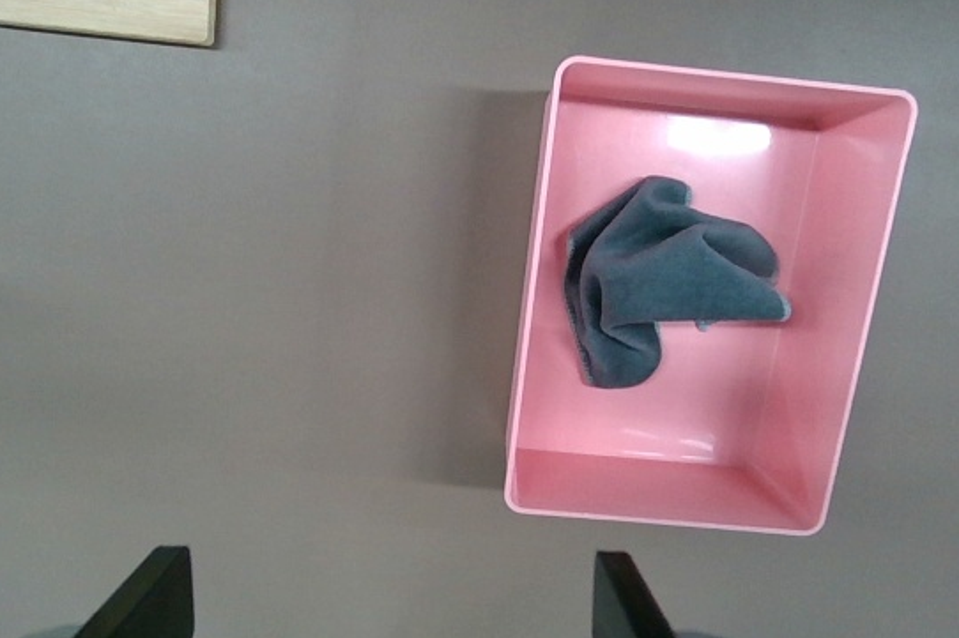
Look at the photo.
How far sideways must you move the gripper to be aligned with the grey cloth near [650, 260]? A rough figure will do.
To line the gripper up with the grey cloth near [650, 260], it needs to move 0.17 meters right.
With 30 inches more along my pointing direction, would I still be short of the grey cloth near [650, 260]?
no
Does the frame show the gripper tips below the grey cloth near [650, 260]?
Yes.
